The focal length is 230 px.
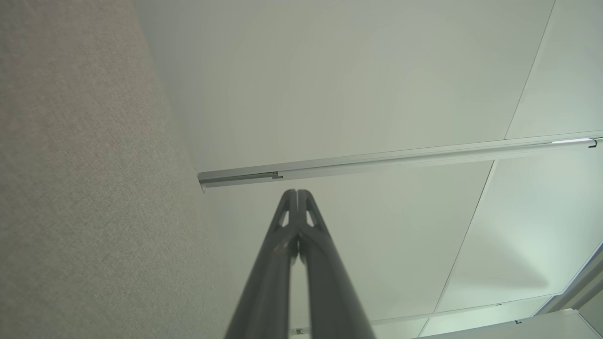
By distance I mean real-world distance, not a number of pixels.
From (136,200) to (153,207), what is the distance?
2.8 cm

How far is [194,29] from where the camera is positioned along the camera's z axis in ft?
1.717

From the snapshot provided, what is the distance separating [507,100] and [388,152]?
1.370 ft

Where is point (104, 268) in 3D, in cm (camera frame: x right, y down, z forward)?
(-15.9, 7.3, 17.9)

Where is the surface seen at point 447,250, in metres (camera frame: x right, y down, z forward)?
(0.702, 0.346, 1.086)

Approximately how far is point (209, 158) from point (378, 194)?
23.81 inches

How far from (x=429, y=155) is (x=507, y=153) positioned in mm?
317

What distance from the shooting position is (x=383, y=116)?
700 mm

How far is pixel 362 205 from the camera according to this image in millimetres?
880

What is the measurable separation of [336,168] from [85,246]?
68.3cm

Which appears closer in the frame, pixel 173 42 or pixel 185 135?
pixel 173 42

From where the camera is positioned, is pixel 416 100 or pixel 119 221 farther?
pixel 416 100

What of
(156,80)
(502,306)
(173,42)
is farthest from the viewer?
(502,306)

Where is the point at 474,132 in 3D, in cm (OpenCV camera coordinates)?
(59.4, -16.1, 77.2)

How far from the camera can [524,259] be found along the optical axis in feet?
4.027

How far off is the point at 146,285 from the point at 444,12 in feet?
2.700

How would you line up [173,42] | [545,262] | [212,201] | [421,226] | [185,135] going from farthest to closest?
1. [545,262]
2. [421,226]
3. [212,201]
4. [185,135]
5. [173,42]

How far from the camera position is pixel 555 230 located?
1128 mm

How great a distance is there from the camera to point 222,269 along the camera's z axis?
1.535 ft

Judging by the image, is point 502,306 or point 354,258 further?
point 502,306

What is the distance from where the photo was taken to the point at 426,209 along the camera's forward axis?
93.2 cm

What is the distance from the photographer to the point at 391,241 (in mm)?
1000

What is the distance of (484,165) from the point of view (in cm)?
85.9
